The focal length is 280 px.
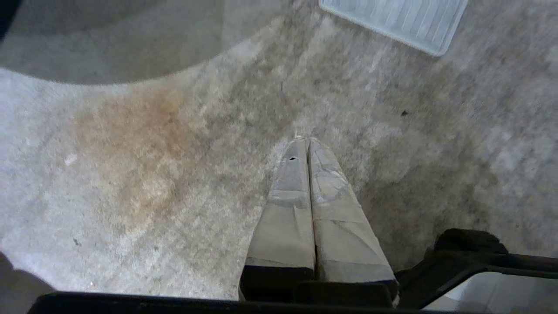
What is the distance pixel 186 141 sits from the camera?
569mm

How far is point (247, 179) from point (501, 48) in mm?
568

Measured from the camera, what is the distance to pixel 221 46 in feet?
1.849

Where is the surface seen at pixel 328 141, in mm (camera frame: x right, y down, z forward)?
(98, -41, 564)

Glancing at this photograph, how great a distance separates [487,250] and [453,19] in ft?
1.433

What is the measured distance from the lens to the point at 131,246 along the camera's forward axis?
0.576m

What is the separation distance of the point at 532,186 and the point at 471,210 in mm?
130

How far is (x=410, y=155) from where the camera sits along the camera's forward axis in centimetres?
56.2

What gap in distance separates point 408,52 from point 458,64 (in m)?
0.103

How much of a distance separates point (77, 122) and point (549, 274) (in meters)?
0.797

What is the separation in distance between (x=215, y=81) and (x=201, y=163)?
0.554 feet

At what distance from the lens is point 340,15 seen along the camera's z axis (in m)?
0.557

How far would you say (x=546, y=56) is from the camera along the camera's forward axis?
0.552 meters

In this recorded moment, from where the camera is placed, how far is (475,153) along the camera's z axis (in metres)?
0.559

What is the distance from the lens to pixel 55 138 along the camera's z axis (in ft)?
1.888

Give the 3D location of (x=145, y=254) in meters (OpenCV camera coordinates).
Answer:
(-0.275, 0.191, 0.576)

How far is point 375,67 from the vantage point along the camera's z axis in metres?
0.559

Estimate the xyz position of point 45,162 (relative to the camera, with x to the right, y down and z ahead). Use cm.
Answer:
(-48.4, 0.0, 57.7)
